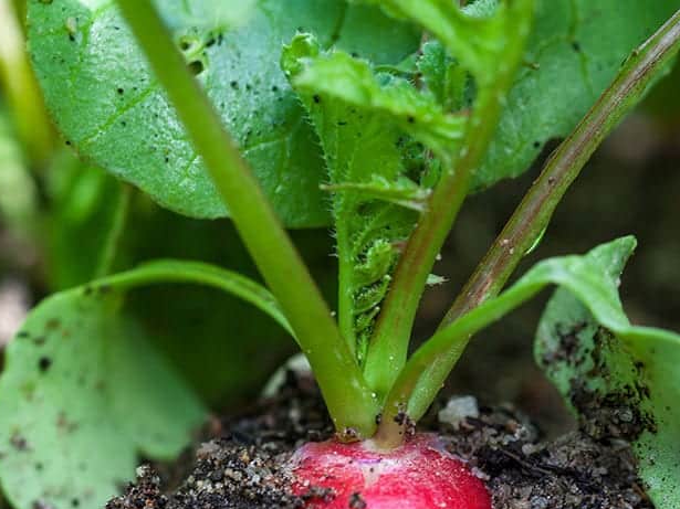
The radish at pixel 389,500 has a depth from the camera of 8.7 inches.
